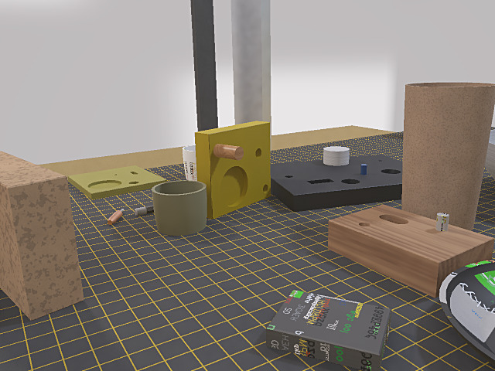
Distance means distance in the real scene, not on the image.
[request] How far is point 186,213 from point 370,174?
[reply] 28.0 cm
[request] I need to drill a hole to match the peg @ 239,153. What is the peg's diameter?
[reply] 1.5 cm
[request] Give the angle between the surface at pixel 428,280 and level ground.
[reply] 90°
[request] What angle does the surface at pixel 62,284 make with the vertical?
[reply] 0°
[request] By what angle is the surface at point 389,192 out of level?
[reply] 90°
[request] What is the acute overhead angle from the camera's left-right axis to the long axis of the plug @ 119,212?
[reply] 86°
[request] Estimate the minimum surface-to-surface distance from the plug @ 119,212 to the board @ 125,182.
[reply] 8.0 cm
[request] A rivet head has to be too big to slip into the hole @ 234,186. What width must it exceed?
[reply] 5.0 cm
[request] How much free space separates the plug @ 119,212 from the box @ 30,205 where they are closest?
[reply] 9.3 cm
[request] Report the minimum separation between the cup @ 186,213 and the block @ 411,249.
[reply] 13.7 cm
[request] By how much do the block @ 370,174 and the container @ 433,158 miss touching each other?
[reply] 4.8 cm
